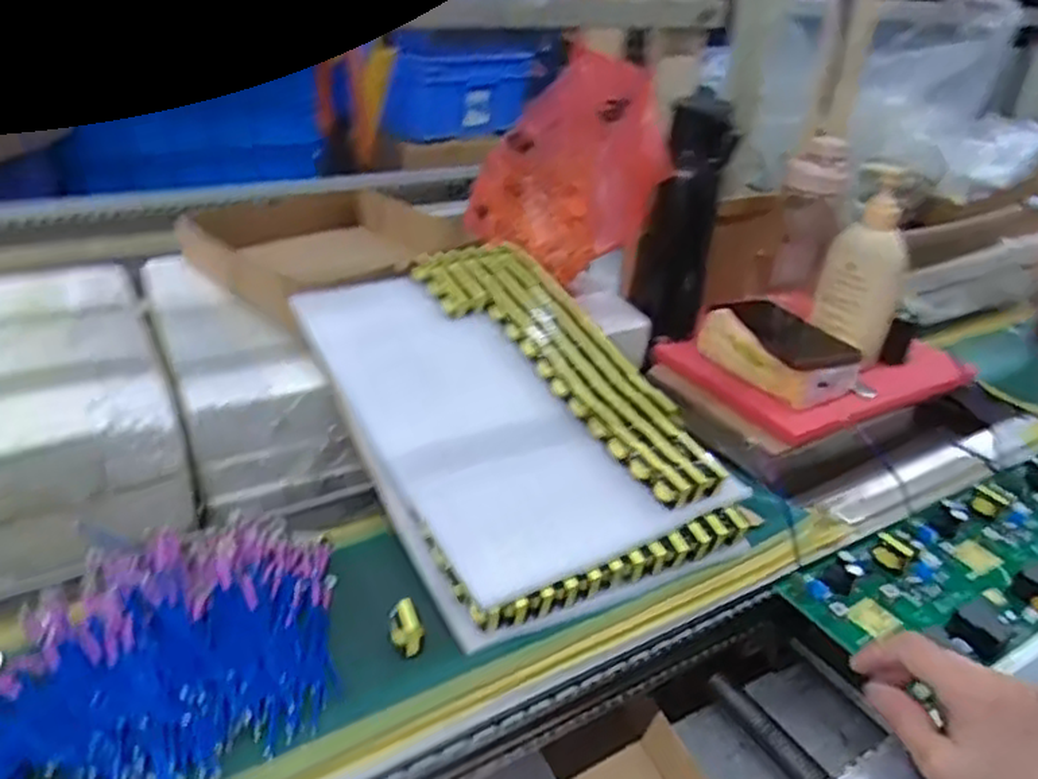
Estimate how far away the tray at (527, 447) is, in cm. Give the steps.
Opposite edges: (450, 250), (617, 602)
Physical span ≈ 30.5 cm
Span in the image = √((617 − 450)² + (602 − 250)²) = 390 px
Focal length ≈ 760 px
Distance from the camera = focal length × physical span / span in the image = 760 × 30.5 / 390 = 59.4 cm
